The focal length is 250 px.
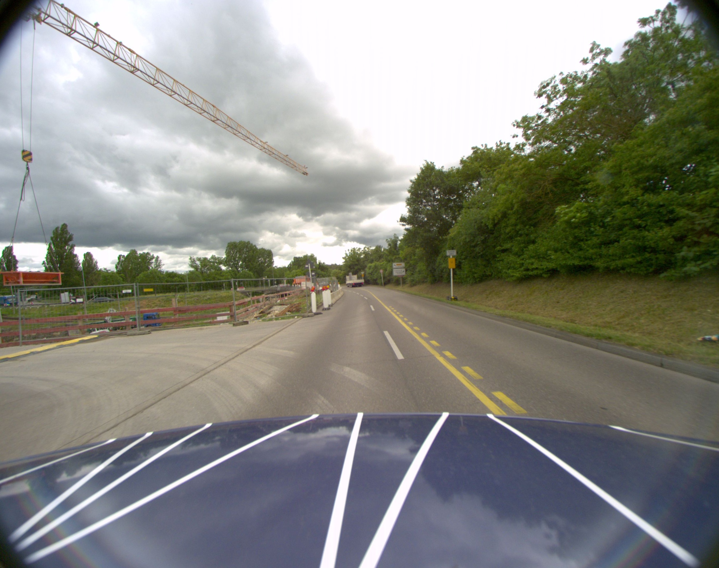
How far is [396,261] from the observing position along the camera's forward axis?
4090cm

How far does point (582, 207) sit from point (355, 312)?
34.6 feet

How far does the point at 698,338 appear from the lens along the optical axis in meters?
4.68

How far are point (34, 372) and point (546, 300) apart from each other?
15.1m

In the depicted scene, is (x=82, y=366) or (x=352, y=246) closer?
(x=82, y=366)

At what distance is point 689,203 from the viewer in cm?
556

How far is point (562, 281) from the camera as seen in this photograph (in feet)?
31.0

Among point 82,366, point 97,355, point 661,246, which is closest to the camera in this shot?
point 661,246

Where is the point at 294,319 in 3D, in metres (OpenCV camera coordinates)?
(-3.46, 1.67, 13.14)

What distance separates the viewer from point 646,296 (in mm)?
6316

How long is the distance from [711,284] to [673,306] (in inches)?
29.2

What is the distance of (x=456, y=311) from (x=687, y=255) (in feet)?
23.4

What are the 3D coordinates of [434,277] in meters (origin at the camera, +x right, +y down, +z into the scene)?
(7.09, -0.92, 24.38)

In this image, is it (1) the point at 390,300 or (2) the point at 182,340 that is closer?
(2) the point at 182,340

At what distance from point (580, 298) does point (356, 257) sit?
2366 inches

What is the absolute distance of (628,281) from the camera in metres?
7.13

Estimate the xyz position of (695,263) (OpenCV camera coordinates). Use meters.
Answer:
(6.98, -0.48, 5.28)

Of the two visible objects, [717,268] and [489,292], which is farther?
[489,292]

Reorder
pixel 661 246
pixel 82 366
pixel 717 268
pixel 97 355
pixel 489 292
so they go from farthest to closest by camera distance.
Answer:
1. pixel 489 292
2. pixel 97 355
3. pixel 82 366
4. pixel 661 246
5. pixel 717 268

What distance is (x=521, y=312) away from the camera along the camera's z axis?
9.56 m

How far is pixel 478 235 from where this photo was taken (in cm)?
1379

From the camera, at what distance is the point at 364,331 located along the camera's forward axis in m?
8.60

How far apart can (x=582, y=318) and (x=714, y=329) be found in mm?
2531
